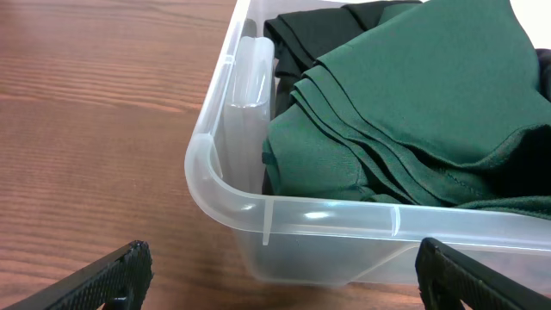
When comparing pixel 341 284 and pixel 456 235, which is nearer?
pixel 456 235

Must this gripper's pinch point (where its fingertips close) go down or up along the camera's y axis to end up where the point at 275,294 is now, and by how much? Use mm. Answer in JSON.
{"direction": "down", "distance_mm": 64}

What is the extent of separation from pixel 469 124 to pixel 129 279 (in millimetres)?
170

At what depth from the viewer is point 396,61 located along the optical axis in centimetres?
16.1

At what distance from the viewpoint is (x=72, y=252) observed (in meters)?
0.203

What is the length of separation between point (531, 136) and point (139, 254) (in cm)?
17.2

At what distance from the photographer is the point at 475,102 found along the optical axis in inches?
5.97

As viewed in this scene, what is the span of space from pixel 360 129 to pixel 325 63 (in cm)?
4.5

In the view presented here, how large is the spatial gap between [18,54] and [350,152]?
17.13 inches

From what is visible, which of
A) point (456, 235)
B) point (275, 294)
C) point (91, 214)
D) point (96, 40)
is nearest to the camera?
point (456, 235)

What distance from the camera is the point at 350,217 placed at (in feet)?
0.328

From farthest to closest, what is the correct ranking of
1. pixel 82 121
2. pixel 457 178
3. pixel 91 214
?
pixel 82 121, pixel 91 214, pixel 457 178

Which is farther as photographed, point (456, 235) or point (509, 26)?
point (509, 26)

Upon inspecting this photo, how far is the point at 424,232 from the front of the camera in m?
0.102

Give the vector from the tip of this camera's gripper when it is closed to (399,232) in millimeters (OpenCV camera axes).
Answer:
(45, -6, 5)

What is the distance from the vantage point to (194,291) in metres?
0.193

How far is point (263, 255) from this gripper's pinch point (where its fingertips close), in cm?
6.6

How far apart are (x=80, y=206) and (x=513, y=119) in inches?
11.92

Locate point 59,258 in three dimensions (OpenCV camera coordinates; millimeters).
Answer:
(-157, 74, 199)

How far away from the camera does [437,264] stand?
0.072 meters

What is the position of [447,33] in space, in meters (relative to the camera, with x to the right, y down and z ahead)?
(0.100, -0.072, 0.163)

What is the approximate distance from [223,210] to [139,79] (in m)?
0.304

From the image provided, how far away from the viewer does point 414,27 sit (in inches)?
6.49

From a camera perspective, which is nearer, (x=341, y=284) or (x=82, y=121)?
(x=341, y=284)

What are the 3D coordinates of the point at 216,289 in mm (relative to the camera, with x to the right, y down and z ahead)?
(-42, 94, 195)

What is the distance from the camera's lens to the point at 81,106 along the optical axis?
0.300 meters

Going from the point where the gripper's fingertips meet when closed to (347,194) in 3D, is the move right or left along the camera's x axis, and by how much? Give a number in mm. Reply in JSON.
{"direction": "right", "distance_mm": 37}
